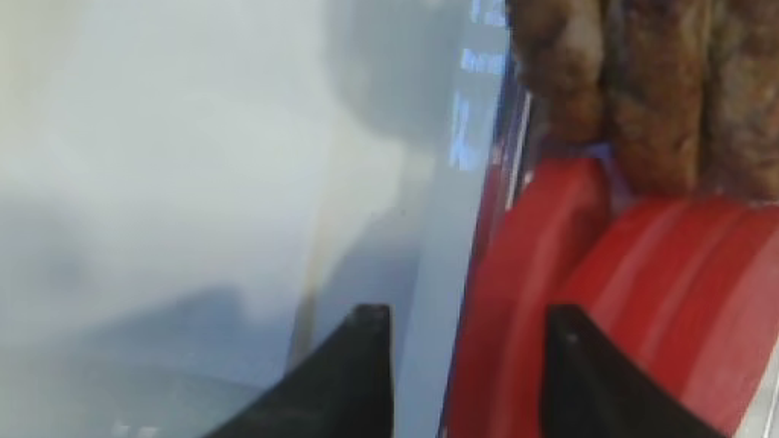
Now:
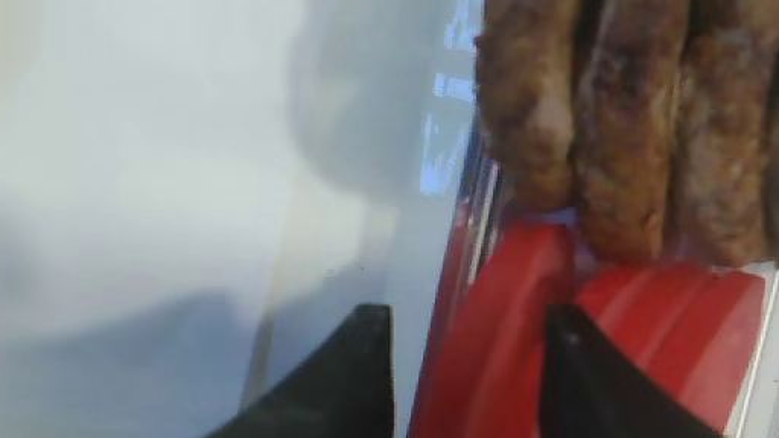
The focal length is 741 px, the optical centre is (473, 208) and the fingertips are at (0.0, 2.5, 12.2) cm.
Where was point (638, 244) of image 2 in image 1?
[671, 170]
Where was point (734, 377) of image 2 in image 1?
[774, 316]
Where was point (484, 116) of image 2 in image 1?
[516, 39]
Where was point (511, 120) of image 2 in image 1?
[542, 42]
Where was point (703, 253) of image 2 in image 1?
[739, 186]
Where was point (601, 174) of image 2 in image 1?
[632, 97]
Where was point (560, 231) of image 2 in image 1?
[595, 166]
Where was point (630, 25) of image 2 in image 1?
out of view
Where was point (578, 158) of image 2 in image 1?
[609, 83]
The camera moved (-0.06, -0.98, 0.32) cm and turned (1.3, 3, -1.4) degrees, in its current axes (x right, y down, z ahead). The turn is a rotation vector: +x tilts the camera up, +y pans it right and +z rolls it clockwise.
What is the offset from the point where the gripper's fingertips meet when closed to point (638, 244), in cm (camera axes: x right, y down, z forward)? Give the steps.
In image 1: (671, 170)
Lens distortion: small
Corrected for the turn = (671, 170) rotated by (-1.3, -3, 1.4) degrees = (630, 192)
Disparity in y = 192 - 244 = -52 px
Pixels from centre = 192 - 208 = -16 px
Depth = (focal length * move down - pixels from centre * move ahead) / disparity = (741 * (-0.98) - (-16) * 0.32) / (-52) = (-726.18 - (-5.12)) / (-52) = -721.06 / (-52) = 13.9 cm
Right of the camera = (x - centre x) * depth / focal length = (638 - 473) * 13.9 / 741 = 3.1 cm
Down from the camera = (y - centre y) * depth / focal length = (244 - 208) * 13.9 / 741 = 0.7 cm
Offset = (right, down, depth) - fingertips = (3.1, 0.7, 13.9) - (0.0, 2.5, 12.2) = (3.1, -1.8, 1.7) cm
Between the fingers? no
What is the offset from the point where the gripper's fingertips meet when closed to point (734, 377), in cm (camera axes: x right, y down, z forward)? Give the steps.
In image 1: (774, 316)
Lens distortion: small
Corrected for the turn = (774, 316) rotated by (-1.3, -3, 1.4) degrees = (728, 338)
Disparity in y = 338 - 377 = -39 px
Pixels from centre = 338 - 208 = 130 px
Depth = (focal length * move down - pixels from centre * move ahead) / disparity = (741 * (-0.98) - 130 * 0.32) / (-39) = (-726.18 - 41.6) / (-39) = -767.78 / (-39) = 19.7 cm
Right of the camera = (x - centre x) * depth / focal length = (734 - 473) * 19.7 / 741 = 6.9 cm
Down from the camera = (y - centre y) * depth / focal length = (377 - 208) * 19.7 / 741 = 4.5 cm
Offset = (right, down, depth) - fingertips = (6.9, 4.5, 19.7) - (0.0, 2.5, 12.2) = (6.9, 2.0, 7.5) cm
Between the fingers? no
